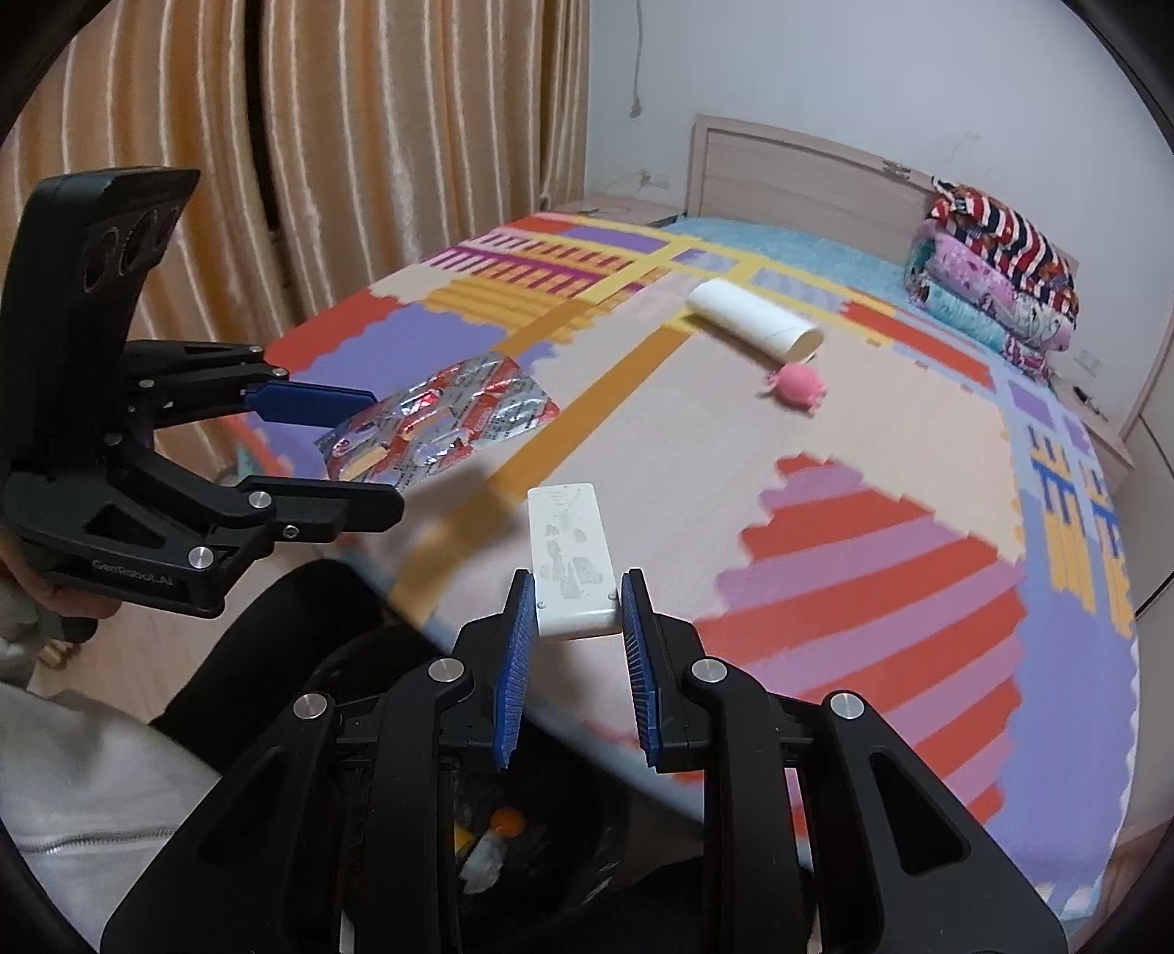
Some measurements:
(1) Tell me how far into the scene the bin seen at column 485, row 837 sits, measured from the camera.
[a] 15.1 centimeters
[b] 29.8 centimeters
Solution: b
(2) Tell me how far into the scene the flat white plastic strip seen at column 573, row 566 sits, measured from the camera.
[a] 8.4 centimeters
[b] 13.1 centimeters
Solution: b
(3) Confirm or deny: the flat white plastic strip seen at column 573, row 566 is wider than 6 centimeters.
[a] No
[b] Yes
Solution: a
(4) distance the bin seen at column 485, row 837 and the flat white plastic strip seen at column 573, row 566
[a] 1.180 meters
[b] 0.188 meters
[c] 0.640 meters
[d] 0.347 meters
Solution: d
